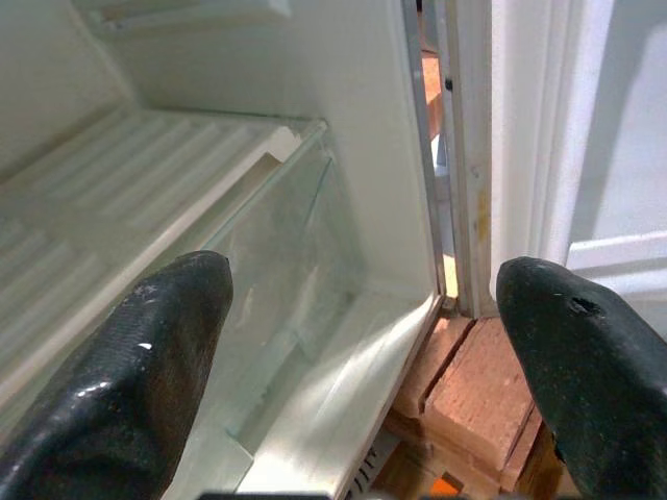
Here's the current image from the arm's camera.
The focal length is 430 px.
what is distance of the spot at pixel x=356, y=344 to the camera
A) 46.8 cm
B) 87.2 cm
A)
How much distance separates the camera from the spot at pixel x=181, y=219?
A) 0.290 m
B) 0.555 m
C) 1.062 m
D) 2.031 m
A)
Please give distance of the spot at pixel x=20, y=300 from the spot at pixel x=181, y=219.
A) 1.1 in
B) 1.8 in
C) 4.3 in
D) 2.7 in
C)
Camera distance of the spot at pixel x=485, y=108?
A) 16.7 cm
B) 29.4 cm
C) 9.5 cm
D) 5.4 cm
B)
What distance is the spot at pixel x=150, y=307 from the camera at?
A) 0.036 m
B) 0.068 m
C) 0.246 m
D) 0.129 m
B)
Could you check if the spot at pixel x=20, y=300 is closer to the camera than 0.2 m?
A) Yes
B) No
B)
